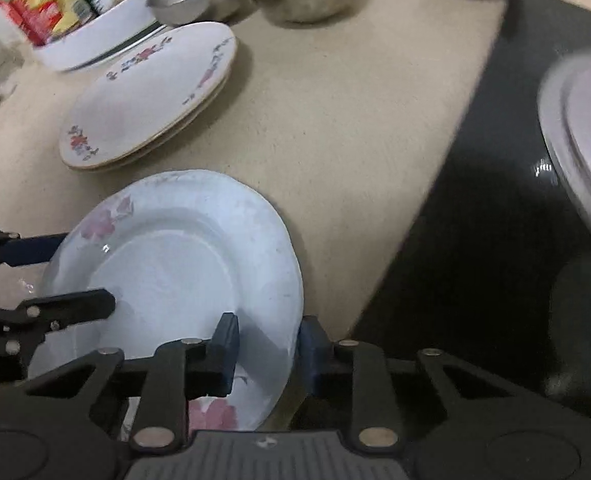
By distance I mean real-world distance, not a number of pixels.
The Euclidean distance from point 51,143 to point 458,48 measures 15 inches.
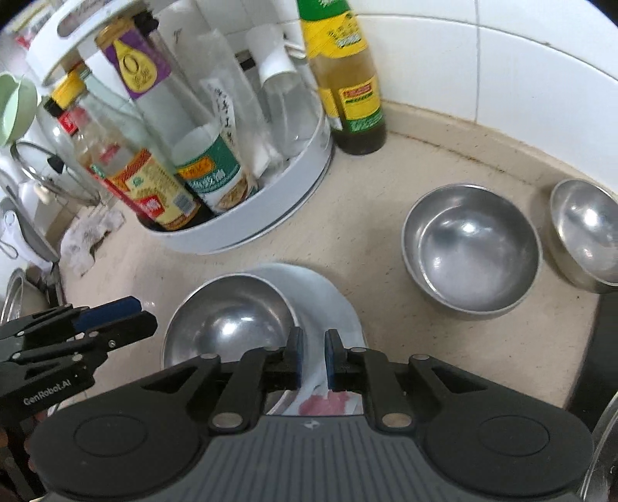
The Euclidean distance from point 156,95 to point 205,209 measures 6 inches.
